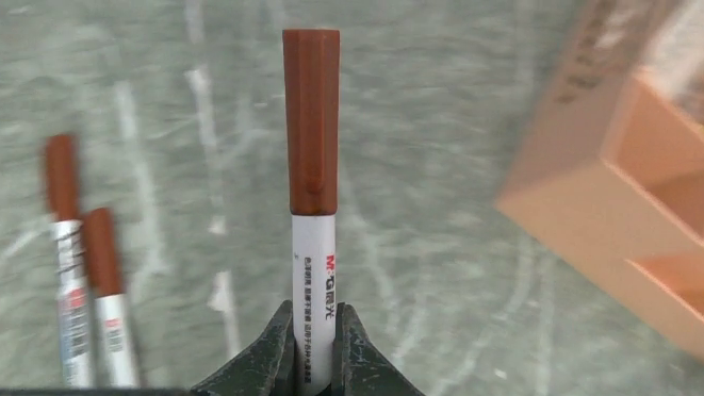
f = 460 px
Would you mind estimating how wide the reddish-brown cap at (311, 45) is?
1.1 cm.

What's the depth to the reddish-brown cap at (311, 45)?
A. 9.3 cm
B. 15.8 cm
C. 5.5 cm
A

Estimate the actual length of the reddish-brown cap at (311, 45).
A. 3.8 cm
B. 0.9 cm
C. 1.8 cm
A

